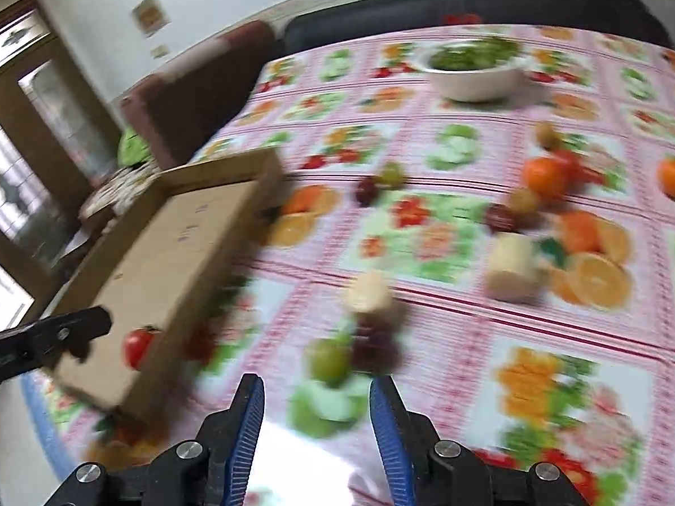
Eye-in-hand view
From the camera's perspective, is 'to the left of the tomato located at (139, 340)' a wrong description of where the green grape located at (327, 358) is?
yes

Which horizontal direction in the image must a gripper holding the green grape located at (327, 358) go to deliver it to the tomato located at (139, 340), left or right?
left

To centre the white bowl located at (471, 86) in the shot, which way should the camera pan, left or right?
right

